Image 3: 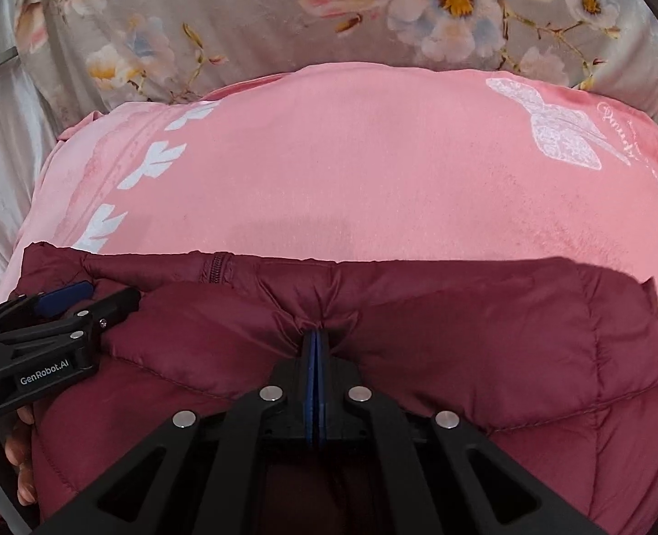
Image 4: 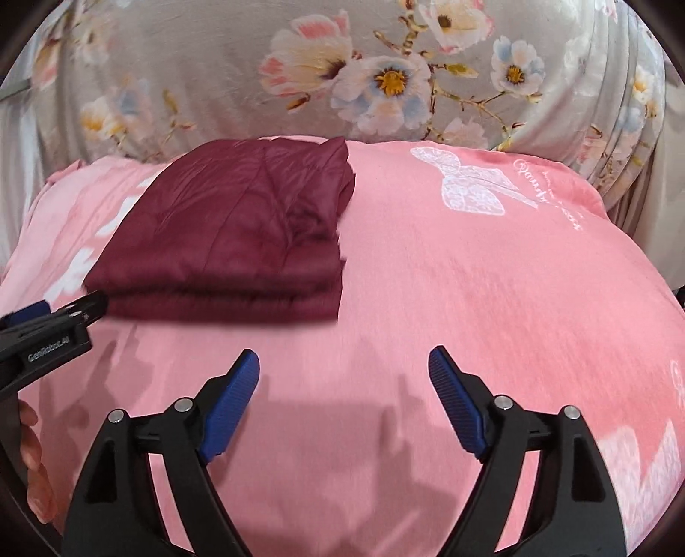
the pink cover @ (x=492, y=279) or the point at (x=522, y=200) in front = pink cover @ (x=492, y=279)
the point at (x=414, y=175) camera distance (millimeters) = 400
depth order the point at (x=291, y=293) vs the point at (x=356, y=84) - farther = point at (x=356, y=84)
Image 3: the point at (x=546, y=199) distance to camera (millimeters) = 186
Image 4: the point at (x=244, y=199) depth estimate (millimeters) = 202
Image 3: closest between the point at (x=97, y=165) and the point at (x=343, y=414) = point at (x=343, y=414)
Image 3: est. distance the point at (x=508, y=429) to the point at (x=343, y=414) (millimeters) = 74
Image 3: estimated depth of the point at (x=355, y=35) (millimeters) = 362
